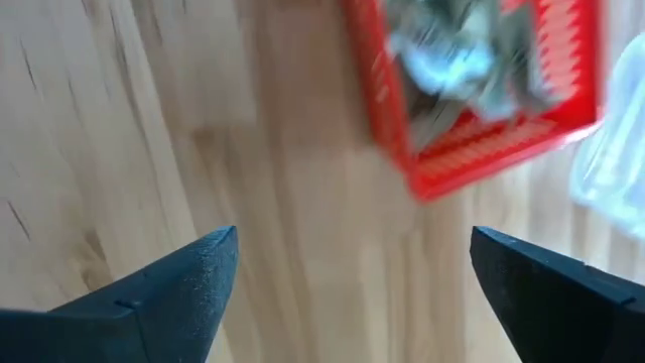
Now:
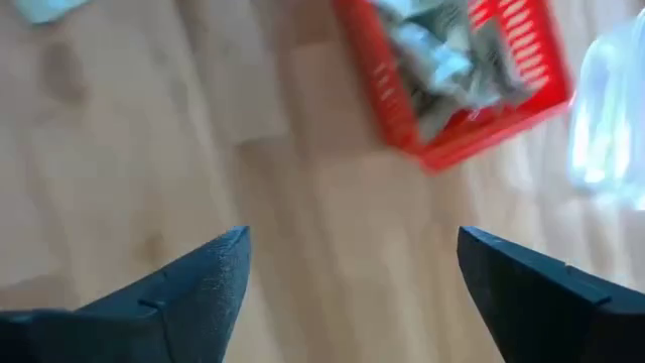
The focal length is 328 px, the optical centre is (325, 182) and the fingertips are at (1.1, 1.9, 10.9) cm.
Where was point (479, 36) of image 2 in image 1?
[507, 23]
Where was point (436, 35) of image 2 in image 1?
[453, 19]
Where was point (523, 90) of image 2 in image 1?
[544, 100]
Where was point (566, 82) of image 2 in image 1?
[598, 94]
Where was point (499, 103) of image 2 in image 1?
[512, 112]
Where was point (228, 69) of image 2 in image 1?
[187, 36]
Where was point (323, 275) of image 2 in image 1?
[286, 277]
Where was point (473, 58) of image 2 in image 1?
[493, 51]
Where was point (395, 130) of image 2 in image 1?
[385, 132]
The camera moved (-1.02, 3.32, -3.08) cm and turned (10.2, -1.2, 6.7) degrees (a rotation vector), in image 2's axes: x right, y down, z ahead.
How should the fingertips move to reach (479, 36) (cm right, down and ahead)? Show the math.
Match in image 1: (507, 23)
Lens distortion: small
Without the rotation = (507, 23) rotated by (-10.2, 1.2, -6.7) degrees = (487, 70)
Disparity in y = 70 − 36 = 34 px
Pixels from centre = 70 − 182 = -112 px
Depth = (focal length × move down − pixels from centre × move ahead) ÷ disparity = (328 × 3.32 − (-112) × (-3.08)) ÷ 34 = (1088.96 − 344.96) ÷ 34 = 744 ÷ 34 = 21.9 cm
Right of the camera ≈ 10.4 cm
Down from the camera ≈ -9.9 cm
From the fingertips = (right, down, depth) − fingertips = (10.4, -9.9, 21.9) − (1.1, 1.9, 10.9) = (9.3, -11.8, 11.0) cm
Between the fingers? no
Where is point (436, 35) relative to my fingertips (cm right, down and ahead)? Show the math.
Match in image 1: (453, 19)
Lens distortion: small
Without the rotation = (453, 19) rotated by (-10.2, 1.2, -6.7) degrees = (436, 73)
Disparity in y = 73 − 35 = 38 px
Pixels from centre = 73 − 182 = -109 px
Depth = (focal length × move down − pixels from centre × move ahead) ÷ disparity = (328 × 3.32 − (-109) × (-3.08)) ÷ 38 = (1088.96 − 335.72) ÷ 38 = 753.24 ÷ 38 = 19.8 cm
Right of the camera ≈ 6.8 cm
Down from the camera ≈ -9.0 cm
From the fingertips = (right, down, depth) − fingertips = (6.8, -9.0, 19.8) − (1.1, 1.9, 10.9) = (5.7, -10.9, 8.9) cm
Between the fingers? no
